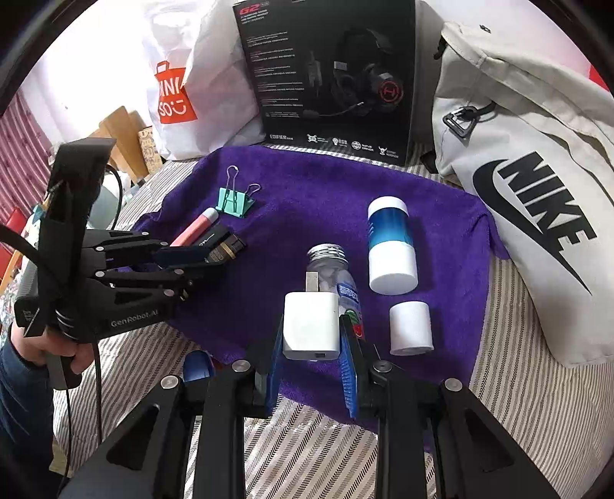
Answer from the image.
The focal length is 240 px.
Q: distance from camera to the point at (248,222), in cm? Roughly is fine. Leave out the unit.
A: 24
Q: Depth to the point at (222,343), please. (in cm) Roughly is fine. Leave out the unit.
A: 14
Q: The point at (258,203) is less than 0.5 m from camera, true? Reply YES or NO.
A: YES
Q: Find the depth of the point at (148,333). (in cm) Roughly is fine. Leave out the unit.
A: 19
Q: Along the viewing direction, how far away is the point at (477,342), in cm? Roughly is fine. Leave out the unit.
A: 12
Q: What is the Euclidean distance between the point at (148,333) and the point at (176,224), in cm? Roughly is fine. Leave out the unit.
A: 13
